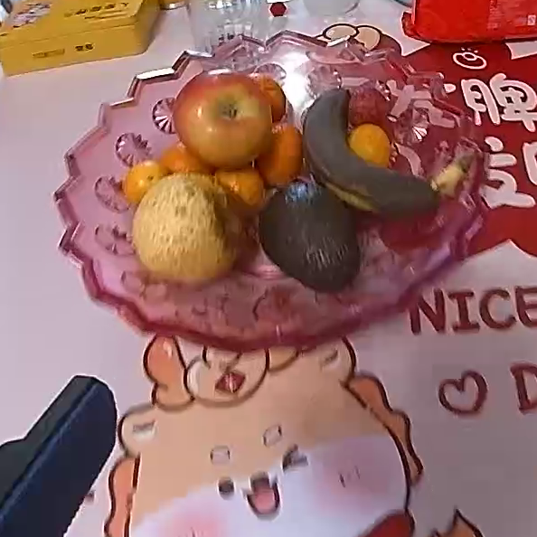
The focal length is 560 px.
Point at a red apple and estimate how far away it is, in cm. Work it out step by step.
Position in the image: (221, 111)
Edges: (191, 151), (257, 86)
Apparent span = √((257 - 191)² + (151 - 86)²) = 93 px
Real span ≈ 6.0 cm
Depth = focal length · real span / apparent span = 560 · 6.0 / 93 = 36.1 cm
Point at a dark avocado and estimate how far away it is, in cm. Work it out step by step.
Position in the image: (307, 230)
Edges: (269, 200), (357, 273)
Apparent span = √((357 - 269)² + (273 - 200)²) = 114 px
Real span ≈ 7.1 cm
Depth = focal length · real span / apparent span = 560 · 7.1 / 114 = 34.9 cm
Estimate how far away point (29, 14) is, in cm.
53.6
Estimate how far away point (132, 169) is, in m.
0.355
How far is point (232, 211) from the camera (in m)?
0.337
